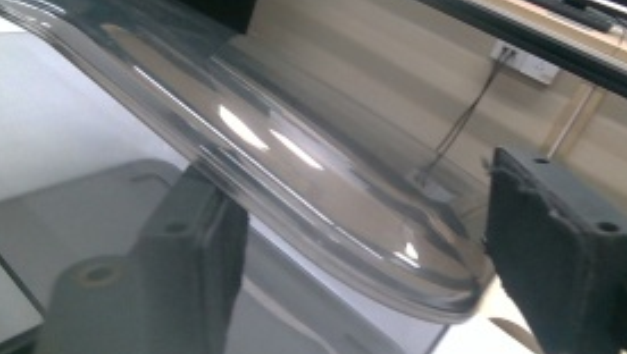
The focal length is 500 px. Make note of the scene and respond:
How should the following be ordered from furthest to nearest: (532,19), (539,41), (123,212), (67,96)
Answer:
(532,19) → (539,41) → (123,212) → (67,96)

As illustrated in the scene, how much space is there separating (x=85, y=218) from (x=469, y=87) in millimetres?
1251

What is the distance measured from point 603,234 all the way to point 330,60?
62.79 inches

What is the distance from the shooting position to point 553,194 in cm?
7.8

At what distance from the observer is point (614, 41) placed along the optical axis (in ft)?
3.90

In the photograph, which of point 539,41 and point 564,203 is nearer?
point 564,203

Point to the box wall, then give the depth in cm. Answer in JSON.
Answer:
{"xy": [14, 141], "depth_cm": 26.1}

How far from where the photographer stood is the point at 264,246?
309 millimetres

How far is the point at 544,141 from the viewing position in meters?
1.31

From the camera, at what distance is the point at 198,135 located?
8.8 centimetres

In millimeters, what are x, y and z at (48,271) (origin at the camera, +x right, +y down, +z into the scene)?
(-130, 46, 249)

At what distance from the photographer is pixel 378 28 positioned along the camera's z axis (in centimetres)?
147.5

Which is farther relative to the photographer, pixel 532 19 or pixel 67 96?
pixel 532 19

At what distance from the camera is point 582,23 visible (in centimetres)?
132.5

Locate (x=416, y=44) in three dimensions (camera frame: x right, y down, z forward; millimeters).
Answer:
(304, -390, 1420)

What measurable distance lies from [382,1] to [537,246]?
1473mm

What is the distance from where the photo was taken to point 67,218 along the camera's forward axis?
282 mm

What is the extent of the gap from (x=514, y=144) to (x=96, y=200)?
1.26 metres
